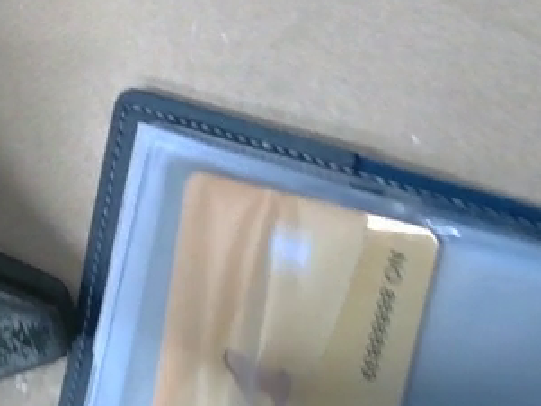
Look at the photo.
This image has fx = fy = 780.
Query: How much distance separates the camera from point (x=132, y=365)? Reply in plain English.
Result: Estimated at 189 mm.
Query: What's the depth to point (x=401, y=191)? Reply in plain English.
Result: The depth is 161 mm.
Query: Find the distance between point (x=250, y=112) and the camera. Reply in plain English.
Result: Estimated at 171 mm.
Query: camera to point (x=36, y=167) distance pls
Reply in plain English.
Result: Estimated at 195 mm.
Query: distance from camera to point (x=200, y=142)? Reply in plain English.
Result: I'd estimate 176 mm.
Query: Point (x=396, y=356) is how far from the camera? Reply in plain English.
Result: Roughly 164 mm from the viewpoint.
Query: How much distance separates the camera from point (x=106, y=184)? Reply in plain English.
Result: Maybe 187 mm.
